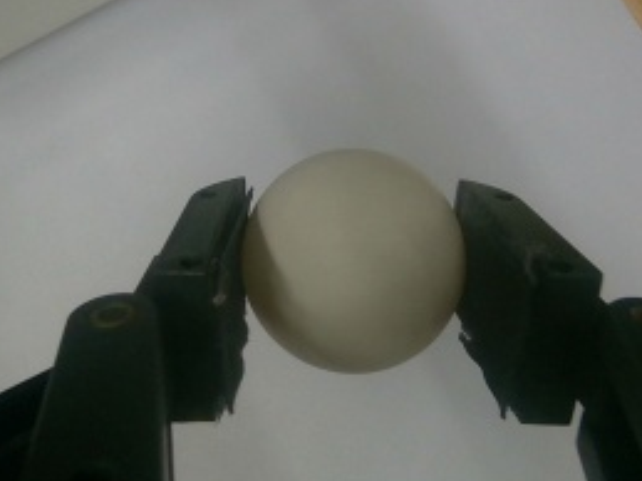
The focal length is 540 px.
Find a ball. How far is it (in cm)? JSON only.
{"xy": [353, 251], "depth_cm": 9.0}
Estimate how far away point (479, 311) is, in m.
0.09
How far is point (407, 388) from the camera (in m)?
0.28
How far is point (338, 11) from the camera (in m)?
0.30
